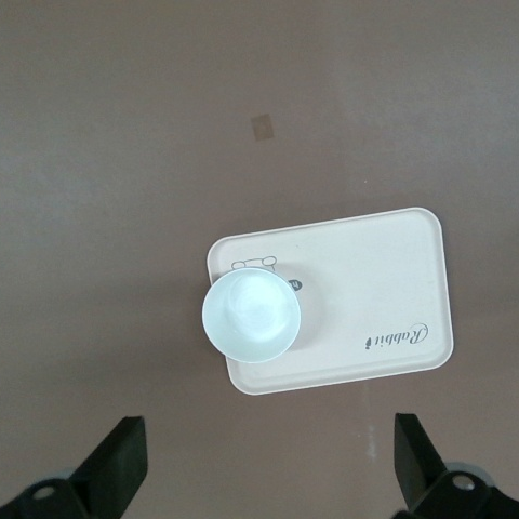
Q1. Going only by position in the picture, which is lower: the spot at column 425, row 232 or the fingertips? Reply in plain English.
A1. In the picture, the fingertips appear lower than the spot at column 425, row 232.

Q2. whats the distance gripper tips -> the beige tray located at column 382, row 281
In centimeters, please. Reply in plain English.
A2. From the end effector fingertips to the beige tray located at column 382, row 281 it is 40.8 cm.

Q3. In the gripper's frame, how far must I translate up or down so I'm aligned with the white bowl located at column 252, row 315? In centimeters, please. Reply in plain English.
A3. In gripper coordinates, the vertical correction needed to align with the white bowl located at column 252, row 315 is 3.7 cm down.

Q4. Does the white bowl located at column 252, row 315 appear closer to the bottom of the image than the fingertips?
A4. No.

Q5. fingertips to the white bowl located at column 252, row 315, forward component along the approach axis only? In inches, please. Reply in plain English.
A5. The along-axis distance from the fingertips to the white bowl located at column 252, row 315 works out to 14.9 in.

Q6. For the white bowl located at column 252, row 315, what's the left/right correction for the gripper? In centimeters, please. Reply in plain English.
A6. Seen from the wrist camera, the white bowl located at column 252, row 315 is offset from the fingertips by 5.0 cm left.

